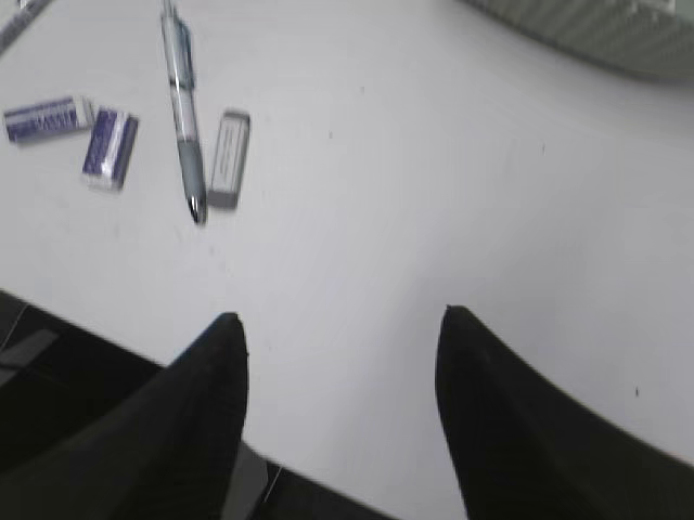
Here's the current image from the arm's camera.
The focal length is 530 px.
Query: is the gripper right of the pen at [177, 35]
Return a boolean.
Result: true
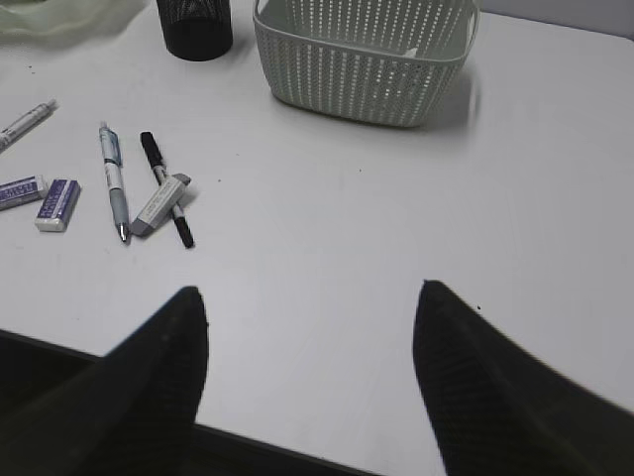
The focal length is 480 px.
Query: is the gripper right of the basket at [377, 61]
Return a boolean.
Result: false
